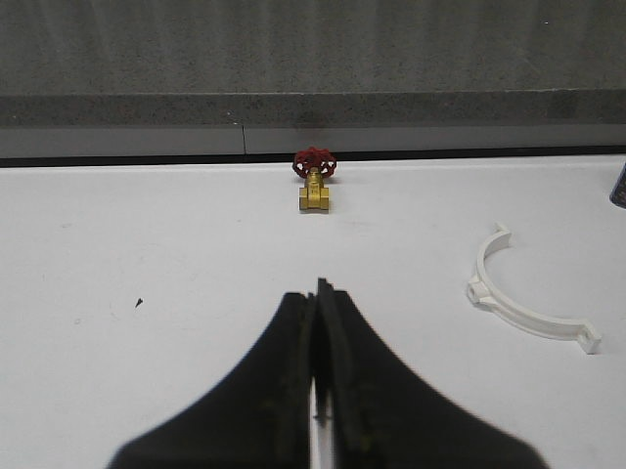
the spot at (559, 438) distance to camera: 34.1 centimeters
camera depth of the spot at (381, 120): 58.4 centimeters
direct distance the spot at (537, 251)–the spot at (7, 264): 53.0 centimeters
range the spot at (413, 374) to the spot at (447, 203): 49.7 centimeters
proximity winner the spot at (413, 374) vs the spot at (4, 390): The spot at (413, 374)
the spot at (7, 264) distance from viewpoint: 47.5 centimeters
